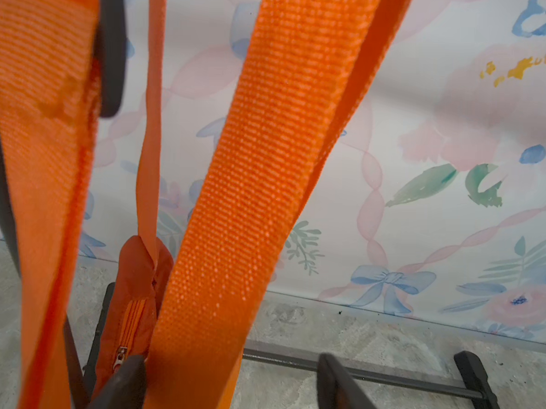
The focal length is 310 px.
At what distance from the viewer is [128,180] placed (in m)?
0.382

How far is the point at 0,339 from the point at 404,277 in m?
0.596

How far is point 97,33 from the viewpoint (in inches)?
2.17

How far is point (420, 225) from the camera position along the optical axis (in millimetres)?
485

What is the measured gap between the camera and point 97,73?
58mm

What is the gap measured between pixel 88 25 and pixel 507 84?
0.415 metres

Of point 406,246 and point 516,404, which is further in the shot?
point 516,404

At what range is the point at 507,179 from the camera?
0.441m

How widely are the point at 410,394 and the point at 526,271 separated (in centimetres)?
27.1

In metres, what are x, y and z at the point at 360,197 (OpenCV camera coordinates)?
(0.115, -0.010, 0.439)

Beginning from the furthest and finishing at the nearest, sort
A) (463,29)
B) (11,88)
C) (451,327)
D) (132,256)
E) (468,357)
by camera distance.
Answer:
(451,327) → (468,357) → (463,29) → (132,256) → (11,88)

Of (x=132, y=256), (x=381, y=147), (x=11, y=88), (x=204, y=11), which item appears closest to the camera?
(x=11, y=88)

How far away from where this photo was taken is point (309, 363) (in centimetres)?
46.3

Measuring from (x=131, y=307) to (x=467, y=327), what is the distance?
0.673 meters

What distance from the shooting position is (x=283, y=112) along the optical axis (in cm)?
6.5

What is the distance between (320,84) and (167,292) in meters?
0.060

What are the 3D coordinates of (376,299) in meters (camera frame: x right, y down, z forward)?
(0.183, 0.162, 0.604)

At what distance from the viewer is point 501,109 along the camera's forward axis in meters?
0.373

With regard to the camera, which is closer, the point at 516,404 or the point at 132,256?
the point at 132,256

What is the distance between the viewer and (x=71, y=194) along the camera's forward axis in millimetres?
66

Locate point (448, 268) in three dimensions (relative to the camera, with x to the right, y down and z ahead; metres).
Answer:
(0.284, 0.097, 0.557)

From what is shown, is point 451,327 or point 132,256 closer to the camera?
point 132,256

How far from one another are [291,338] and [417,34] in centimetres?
41.1
